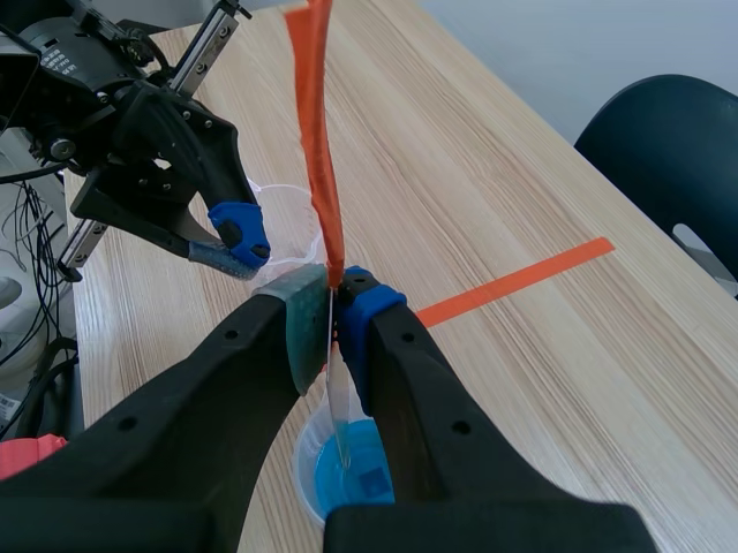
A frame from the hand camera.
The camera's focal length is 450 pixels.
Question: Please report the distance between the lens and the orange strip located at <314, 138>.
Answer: 9.6 cm

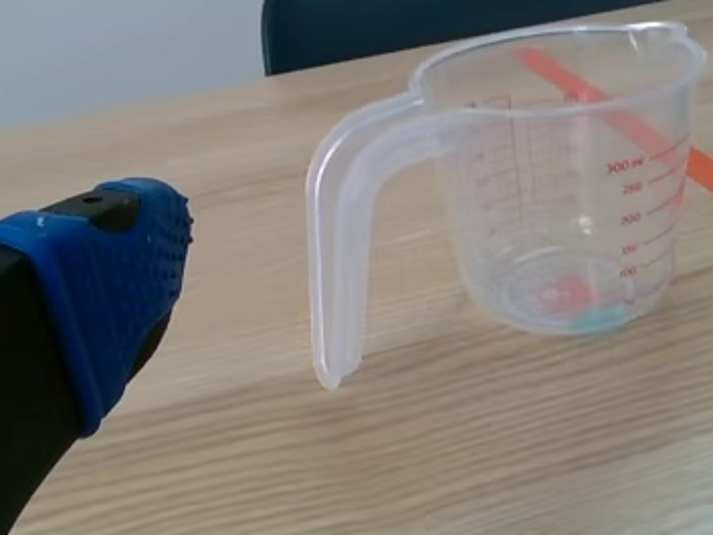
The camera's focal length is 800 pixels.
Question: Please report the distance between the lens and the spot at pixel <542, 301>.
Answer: 25.4 cm

